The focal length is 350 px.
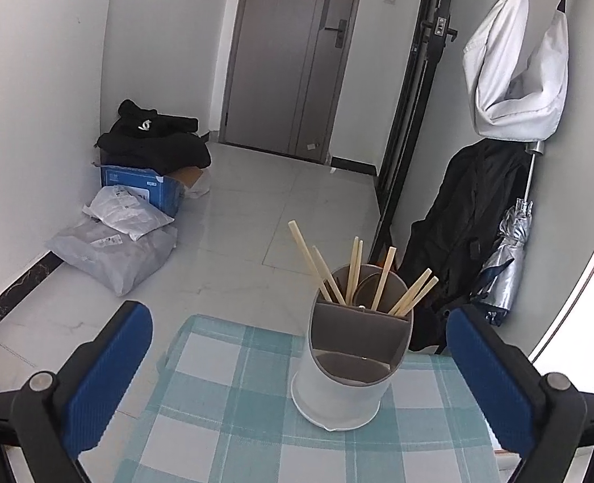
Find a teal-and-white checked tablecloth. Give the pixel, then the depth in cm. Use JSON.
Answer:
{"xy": [241, 458], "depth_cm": 33.0}

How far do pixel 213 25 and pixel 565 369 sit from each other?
250.2cm

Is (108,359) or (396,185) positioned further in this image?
(396,185)

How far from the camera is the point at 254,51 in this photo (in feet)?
7.472

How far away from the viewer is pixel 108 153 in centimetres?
116.0

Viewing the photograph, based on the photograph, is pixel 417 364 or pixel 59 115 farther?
pixel 59 115

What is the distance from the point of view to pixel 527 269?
521mm

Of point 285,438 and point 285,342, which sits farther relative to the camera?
point 285,342

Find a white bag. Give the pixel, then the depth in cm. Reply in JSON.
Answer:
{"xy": [519, 72], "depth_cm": 46.6}

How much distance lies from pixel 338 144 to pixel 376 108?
0.400 metres

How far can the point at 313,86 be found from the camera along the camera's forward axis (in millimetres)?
2353

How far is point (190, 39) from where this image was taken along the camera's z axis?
1742 mm

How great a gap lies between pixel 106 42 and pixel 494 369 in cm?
145.6

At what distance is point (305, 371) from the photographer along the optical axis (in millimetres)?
371

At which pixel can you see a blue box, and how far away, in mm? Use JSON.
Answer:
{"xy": [163, 192], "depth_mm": 1328}

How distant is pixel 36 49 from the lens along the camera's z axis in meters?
0.685

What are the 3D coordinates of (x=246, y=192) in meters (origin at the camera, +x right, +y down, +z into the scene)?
(-0.287, -0.275, 1.948)

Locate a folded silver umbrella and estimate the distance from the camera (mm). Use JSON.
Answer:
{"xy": [510, 259], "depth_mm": 509}

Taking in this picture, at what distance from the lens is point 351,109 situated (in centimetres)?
240.4

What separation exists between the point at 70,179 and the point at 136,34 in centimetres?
69.8

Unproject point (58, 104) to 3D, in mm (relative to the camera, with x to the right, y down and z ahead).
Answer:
(-782, -425, 881)

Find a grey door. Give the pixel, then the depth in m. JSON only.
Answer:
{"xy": [297, 32], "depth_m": 2.167}
